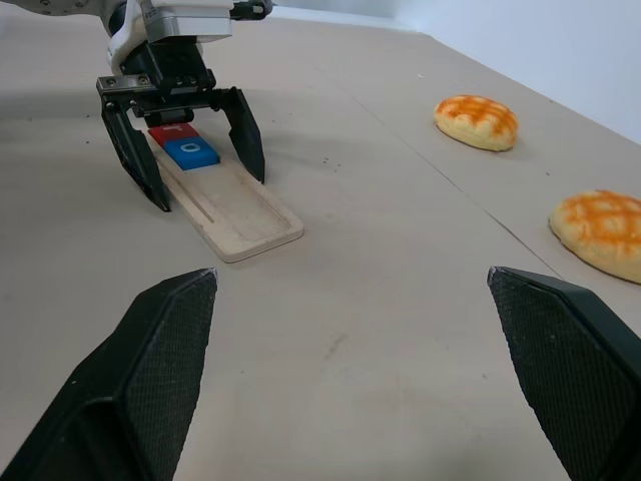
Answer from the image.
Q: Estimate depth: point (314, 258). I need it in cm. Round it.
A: I'd estimate 25 cm.
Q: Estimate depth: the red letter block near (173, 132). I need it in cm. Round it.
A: I'd estimate 31 cm.
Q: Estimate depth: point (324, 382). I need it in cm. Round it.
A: I'd estimate 19 cm.
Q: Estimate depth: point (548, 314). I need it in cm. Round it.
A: I'd estimate 8 cm.
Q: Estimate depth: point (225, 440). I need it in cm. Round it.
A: I'd estimate 16 cm.
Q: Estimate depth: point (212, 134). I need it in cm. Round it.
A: I'd estimate 35 cm.
